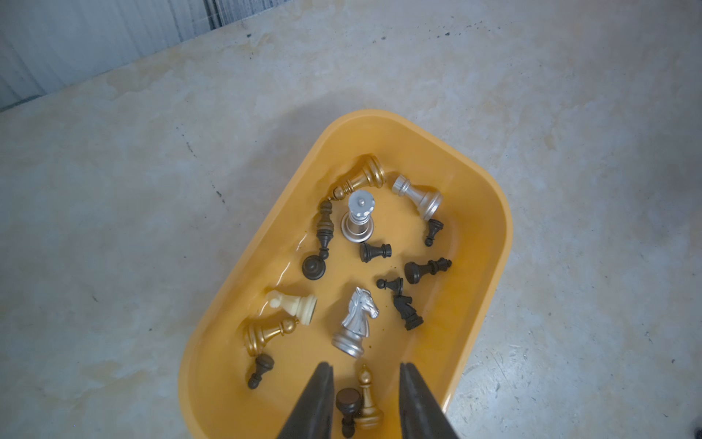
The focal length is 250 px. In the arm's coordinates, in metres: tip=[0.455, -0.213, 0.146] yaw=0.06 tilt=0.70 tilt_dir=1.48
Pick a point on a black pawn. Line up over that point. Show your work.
Black pawn: at (347, 402)
Going straight down, the gripper lands at: (339, 325)
Gap right in the image ≈ 0.008 m
Gap up in the image ≈ -0.056 m
Image right, in the arm's axes = (cos(yaw), sin(yaw)) = (cos(0.06), sin(0.06)) = (0.998, 0.060)
Image up, in the arm's axes = (-sin(yaw), cos(yaw)) = (-0.060, 0.998)
Move = gap right · image right + gap up · image up = 0.008 · (0.998, 0.060) + (-0.056) · (-0.060, 0.998) = (0.011, -0.055) m
Target = tip + move = (0.455, -0.213) + (0.011, -0.055) = (0.466, -0.268) m
Length of the move = √(0.011² + (-0.055)²) = 0.056 m
Lined up to begin with (within 0.02 m)? 0.056 ≥ 0.02, so no
